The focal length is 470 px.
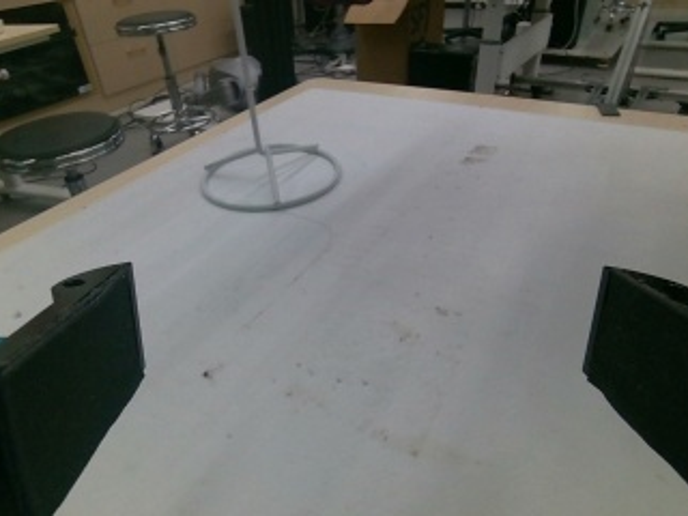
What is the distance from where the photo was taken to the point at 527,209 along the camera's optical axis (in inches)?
15.44

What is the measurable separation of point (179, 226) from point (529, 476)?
31.3cm

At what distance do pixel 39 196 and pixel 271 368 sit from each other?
1904mm

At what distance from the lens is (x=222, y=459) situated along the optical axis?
0.219 metres

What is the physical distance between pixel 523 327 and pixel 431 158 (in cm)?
24.4

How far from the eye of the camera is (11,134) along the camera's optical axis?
1149 mm

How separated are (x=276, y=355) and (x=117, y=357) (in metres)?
0.199

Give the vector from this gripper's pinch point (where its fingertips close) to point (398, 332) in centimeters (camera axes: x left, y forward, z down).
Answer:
(-3.0, 16.9, 3.7)

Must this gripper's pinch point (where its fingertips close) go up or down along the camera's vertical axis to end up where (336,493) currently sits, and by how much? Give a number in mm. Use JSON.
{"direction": "down", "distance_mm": 96}

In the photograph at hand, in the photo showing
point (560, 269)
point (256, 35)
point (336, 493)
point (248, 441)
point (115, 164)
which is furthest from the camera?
point (256, 35)

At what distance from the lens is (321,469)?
8.43 inches

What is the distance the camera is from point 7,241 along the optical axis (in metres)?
0.382

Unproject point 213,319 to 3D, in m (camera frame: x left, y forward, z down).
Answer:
(0.084, 0.297, 0.040)

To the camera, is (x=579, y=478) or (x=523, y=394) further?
(x=523, y=394)

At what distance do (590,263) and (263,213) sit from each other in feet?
0.831

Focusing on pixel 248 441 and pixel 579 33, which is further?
pixel 579 33

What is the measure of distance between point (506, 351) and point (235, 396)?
15.3 centimetres

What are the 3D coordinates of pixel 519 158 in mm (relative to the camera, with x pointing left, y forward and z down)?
(-173, 473, -99)

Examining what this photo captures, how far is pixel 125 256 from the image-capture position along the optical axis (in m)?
0.357

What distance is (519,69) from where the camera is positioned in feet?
7.841

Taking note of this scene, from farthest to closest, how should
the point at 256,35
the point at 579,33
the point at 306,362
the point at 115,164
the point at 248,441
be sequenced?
1. the point at 579,33
2. the point at 256,35
3. the point at 115,164
4. the point at 306,362
5. the point at 248,441

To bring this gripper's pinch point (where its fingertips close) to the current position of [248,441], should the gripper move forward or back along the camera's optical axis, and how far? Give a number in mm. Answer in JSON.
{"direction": "forward", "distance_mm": 112}

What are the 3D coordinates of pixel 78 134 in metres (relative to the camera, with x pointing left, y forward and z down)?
(0.666, 1.126, -0.310)

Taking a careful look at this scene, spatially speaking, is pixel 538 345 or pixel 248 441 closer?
pixel 248 441

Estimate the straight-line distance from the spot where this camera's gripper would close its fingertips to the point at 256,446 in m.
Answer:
0.145

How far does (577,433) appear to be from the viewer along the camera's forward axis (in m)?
0.227

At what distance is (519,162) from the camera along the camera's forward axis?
464mm
